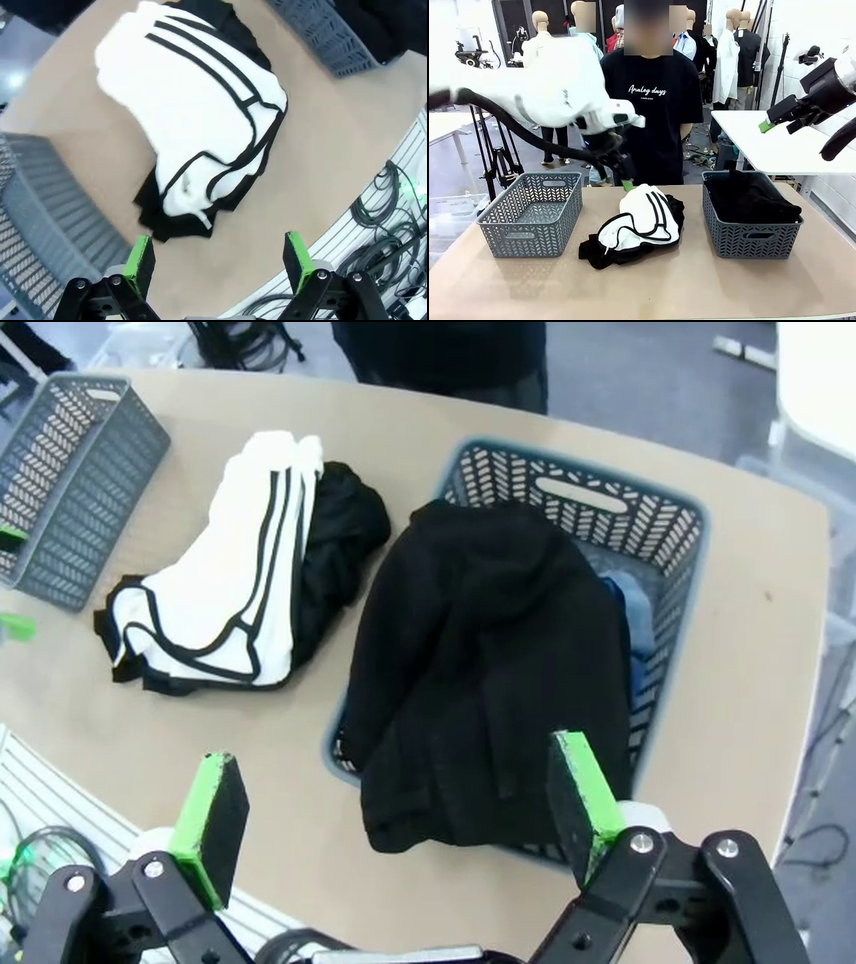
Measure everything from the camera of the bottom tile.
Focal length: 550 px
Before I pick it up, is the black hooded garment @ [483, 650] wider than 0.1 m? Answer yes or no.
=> Yes
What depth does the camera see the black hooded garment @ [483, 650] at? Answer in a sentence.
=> From the viewpoint of this photo, the black hooded garment @ [483, 650] is 0.349 m away.
